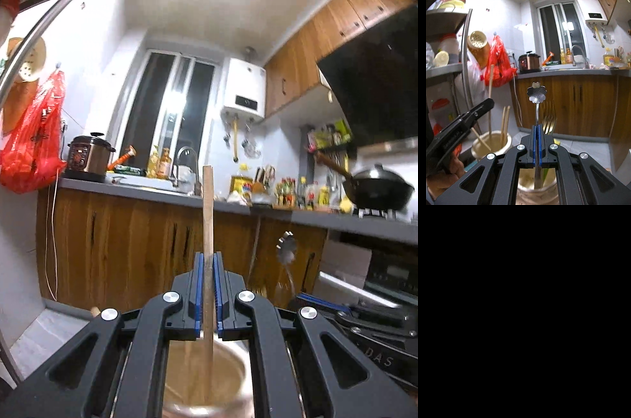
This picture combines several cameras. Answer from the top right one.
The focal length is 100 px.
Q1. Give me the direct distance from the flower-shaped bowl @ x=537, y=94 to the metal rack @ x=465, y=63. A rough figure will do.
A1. 474 mm or so.

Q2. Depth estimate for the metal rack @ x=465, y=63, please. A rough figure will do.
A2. Roughly 398 mm.

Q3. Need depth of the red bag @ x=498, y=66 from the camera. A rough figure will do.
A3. The depth is 907 mm.

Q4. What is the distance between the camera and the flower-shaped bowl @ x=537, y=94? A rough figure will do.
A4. Depth: 131 mm.

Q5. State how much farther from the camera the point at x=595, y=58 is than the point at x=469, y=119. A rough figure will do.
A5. by 907 mm

